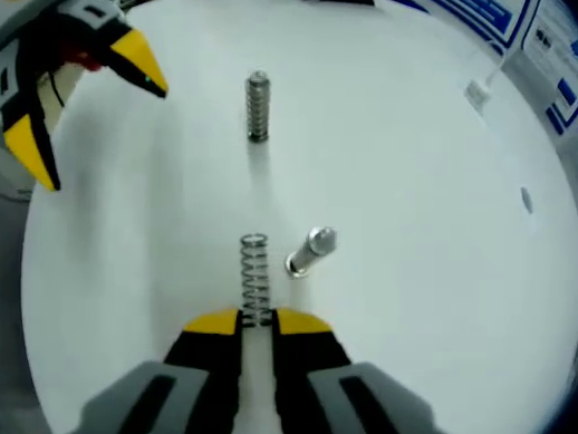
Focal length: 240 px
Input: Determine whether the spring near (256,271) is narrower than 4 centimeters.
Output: Yes
